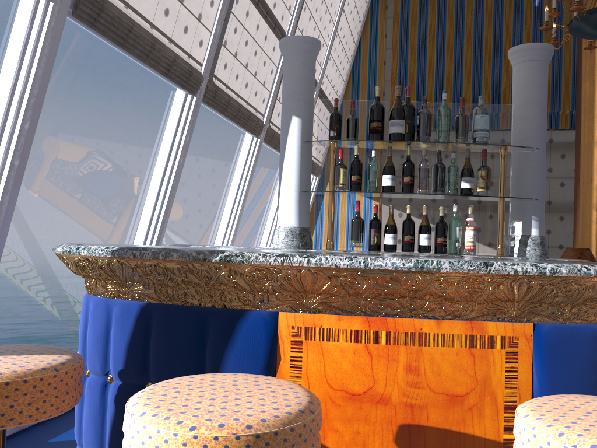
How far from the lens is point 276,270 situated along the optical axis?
139 centimetres

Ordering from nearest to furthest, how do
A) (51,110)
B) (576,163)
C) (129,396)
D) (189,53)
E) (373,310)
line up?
(373,310), (129,396), (189,53), (576,163), (51,110)

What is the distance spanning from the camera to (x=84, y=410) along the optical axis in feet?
5.35

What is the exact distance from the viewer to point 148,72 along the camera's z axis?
25.4m

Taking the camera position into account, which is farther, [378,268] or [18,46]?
[18,46]

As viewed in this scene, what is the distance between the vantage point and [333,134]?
2.71m

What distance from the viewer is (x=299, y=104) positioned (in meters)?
2.74

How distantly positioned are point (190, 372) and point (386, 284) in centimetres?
61

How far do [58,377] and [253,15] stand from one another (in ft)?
12.6

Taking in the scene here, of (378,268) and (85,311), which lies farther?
(85,311)

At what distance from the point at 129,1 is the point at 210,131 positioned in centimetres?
2492

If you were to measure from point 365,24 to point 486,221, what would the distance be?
6.28m

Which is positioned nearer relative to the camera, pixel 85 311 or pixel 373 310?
pixel 373 310

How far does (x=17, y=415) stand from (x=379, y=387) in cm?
88

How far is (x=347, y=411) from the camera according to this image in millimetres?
1417

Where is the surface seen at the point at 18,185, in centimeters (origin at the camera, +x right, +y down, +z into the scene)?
(-137, -21, 244)

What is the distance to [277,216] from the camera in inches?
110

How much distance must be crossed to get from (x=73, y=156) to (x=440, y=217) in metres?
23.4

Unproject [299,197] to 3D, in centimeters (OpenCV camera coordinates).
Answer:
(-5, -17, 273)

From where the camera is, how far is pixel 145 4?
3000mm

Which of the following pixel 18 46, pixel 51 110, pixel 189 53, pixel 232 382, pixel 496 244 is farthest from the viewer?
pixel 51 110

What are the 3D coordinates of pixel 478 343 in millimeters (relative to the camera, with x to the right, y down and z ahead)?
(461, 311, 1406)

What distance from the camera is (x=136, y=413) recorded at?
94 centimetres
